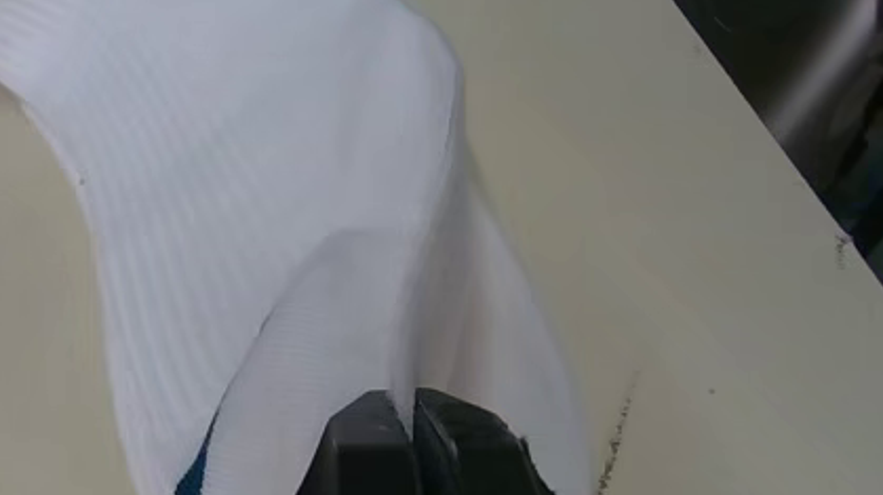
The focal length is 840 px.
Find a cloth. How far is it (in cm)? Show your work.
Position in the image: (237, 95)
Edges: (95, 248), (459, 86)
Size in the image = √((459 − 95)² + (248 − 86)²) = 398 px
Actual size ≈ 8.4 cm
Distance = focal length × actual size ÷ size in the image = 840 × 8.4 ÷ 398 = 17.7 cm
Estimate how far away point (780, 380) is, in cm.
11.6
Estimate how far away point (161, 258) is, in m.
0.17
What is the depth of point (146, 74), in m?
0.19
